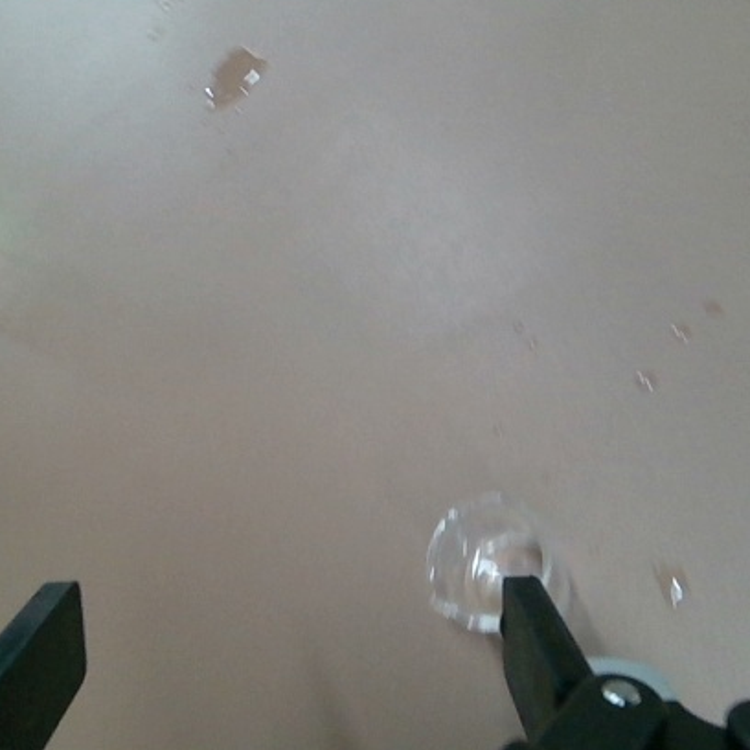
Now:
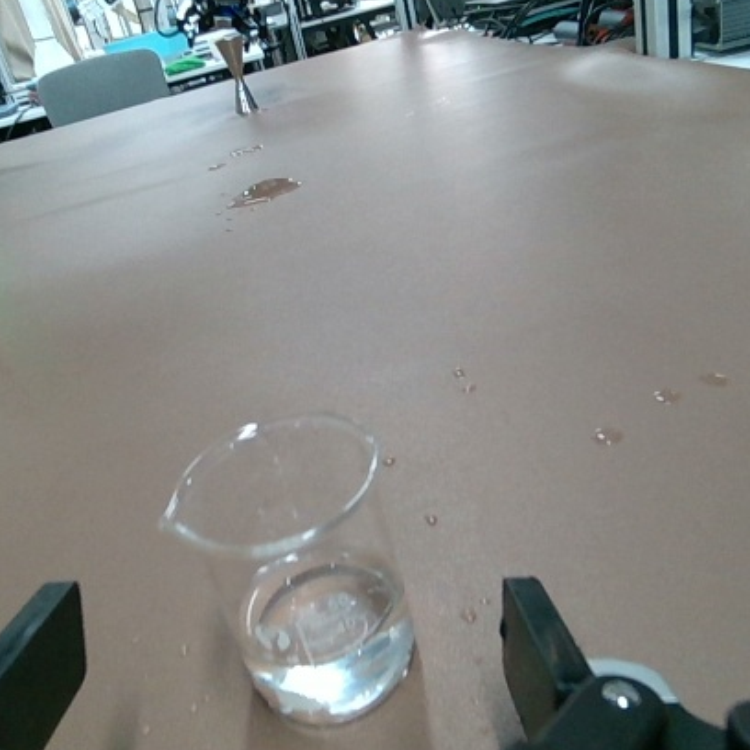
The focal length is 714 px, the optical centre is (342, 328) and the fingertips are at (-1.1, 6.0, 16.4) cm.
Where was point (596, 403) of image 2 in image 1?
[632, 344]
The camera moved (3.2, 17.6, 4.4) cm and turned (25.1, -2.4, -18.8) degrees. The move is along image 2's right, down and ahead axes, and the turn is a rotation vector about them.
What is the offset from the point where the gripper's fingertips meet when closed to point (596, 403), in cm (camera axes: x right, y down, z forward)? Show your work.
Match in image 1: (632, 344)
Lens distortion: small
Without the rotation = (632, 344) rotated by (-25.1, 2.4, 18.8) degrees = (633, 802)
Parallax in y = 802 - 403 = 399 px
Pixels from centre = 802 - 328 = 474 px
Depth = (focal length * move down - pixels from centre * move ahead) / parallax = (714 * 17.6 - 474 * 4.4) / 399 = (12566.4 - 2085.6) / 399 = 10480.8 / 399 = 26.3 cm
Right of the camera = (x - centre x) * depth / focal length = (596 - 342) * 26.3 / 714 = 9.4 cm
Down from the camera = (y - centre y) * depth / focal length = (403 - 328) * 26.3 / 714 = 2.8 cm
From the fingertips = (right, down, depth) - fingertips = (9.4, 2.8, 26.3) - (-1.1, 6.0, 16.4) = (10.5, -3.2, 9.9) cm
Between the fingers? no
